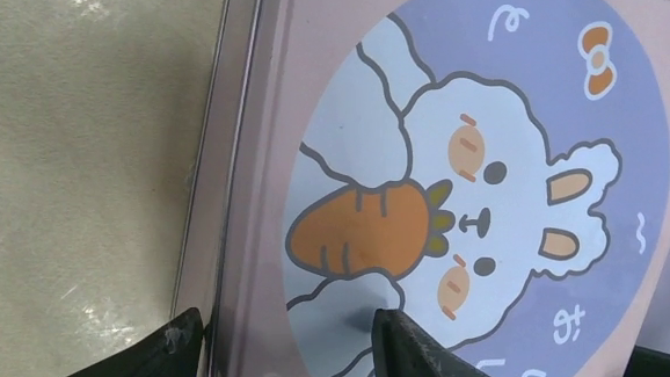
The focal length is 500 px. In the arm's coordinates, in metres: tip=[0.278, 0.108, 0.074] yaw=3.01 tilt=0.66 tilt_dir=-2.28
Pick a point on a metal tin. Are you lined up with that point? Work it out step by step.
Metal tin: at (449, 164)
Going straight down, the gripper lands at: (299, 319)
Error right in the image ≈ 0.048 m
Error up in the image ≈ 0.045 m
Image right, in the arm's axes = (cos(yaw), sin(yaw)) = (cos(3.01), sin(3.01)) = (-0.991, 0.131)
Image up, in the arm's axes = (-sin(yaw), cos(yaw)) = (-0.131, -0.991)
Move = error right * image right + error up * image up = 0.048 * (-0.991, 0.131) + 0.045 * (-0.131, -0.991) = (-0.053, -0.038) m
New position = tip + move = (0.278, 0.108) + (-0.053, -0.038) = (0.225, 0.070) m
Length of the move = sqrt((-0.053)^2 + (-0.038)^2) = 0.065 m
Lined up (within 0.02 m)? 0.065 >= 0.02, so no
